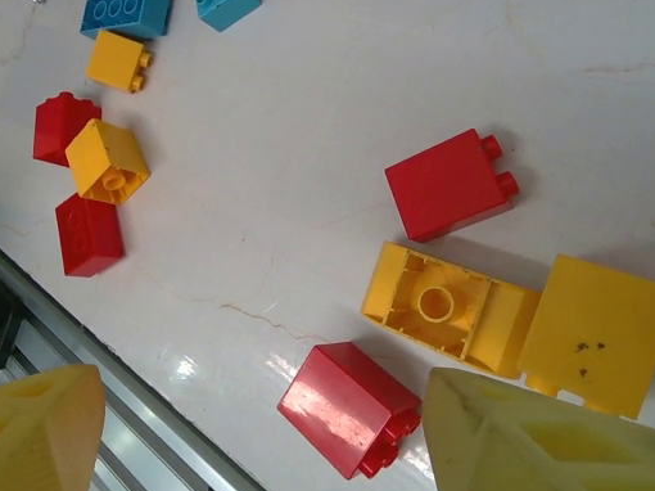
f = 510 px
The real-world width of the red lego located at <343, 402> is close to 5 cm.
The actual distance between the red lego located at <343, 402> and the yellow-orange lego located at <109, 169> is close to 18 cm.
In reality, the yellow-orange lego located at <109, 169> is 5 cm wide.
